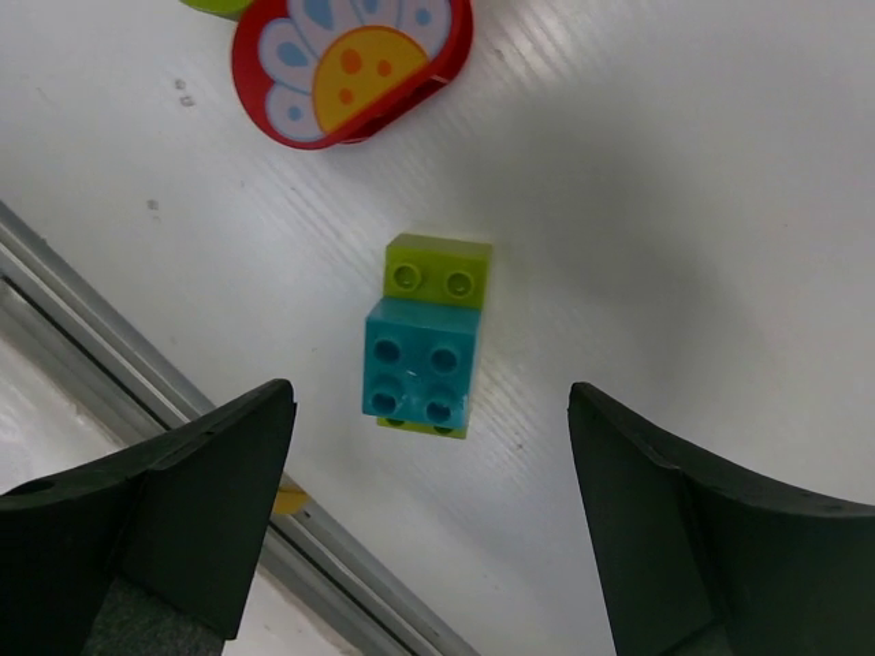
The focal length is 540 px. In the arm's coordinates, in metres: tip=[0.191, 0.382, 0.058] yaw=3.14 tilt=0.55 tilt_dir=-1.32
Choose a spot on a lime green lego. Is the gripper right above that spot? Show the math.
Lime green lego: at (432, 269)
Going straight down, the gripper lands at: (430, 387)
Gap right in the picture ≈ -0.002 m
Gap up in the picture ≈ 0.029 m
Picture right, in the arm's axes = (cos(yaw), sin(yaw)) = (cos(3.14), sin(3.14)) = (-1.000, 0.002)
Picture up, in the arm's axes = (-sin(yaw), cos(yaw)) = (-0.002, -1.000)
Move = gap right * picture right + gap up * picture up = -0.002 * (-1.000, 0.002) + 0.029 * (-0.002, -1.000) = (0.002, -0.029) m
Goal = tip + move = (0.191, 0.382) + (0.002, -0.029) = (0.193, 0.353) m
Distance to move = sqrt(0.002^2 + (-0.029)^2) = 0.029 m
Lined up (within 0.02 m)? 0.029 >= 0.02, so no
